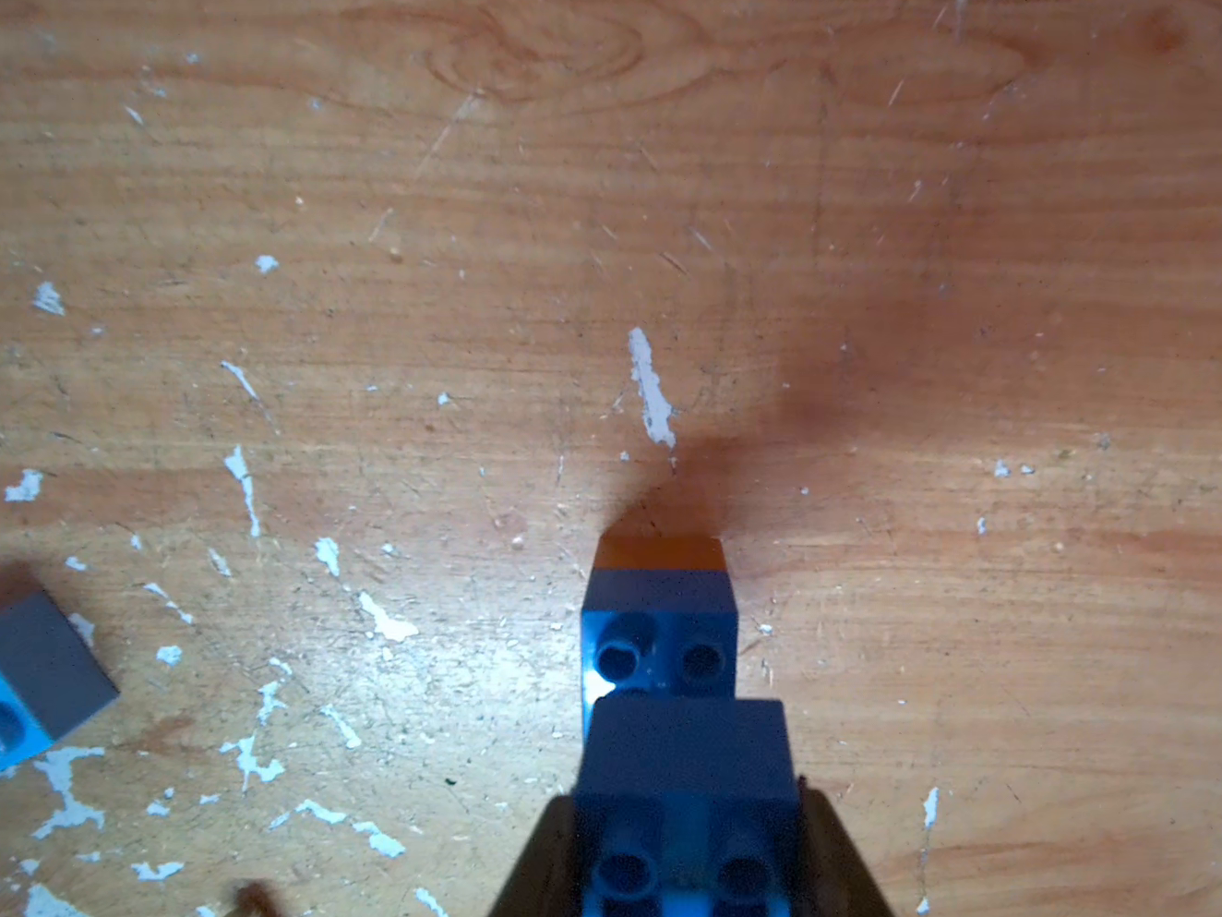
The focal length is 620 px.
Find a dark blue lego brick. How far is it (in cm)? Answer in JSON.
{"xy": [684, 780], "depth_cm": 8.4}
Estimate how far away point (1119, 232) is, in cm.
14.7
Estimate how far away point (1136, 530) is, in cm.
16.5
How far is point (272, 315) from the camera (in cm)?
14.4
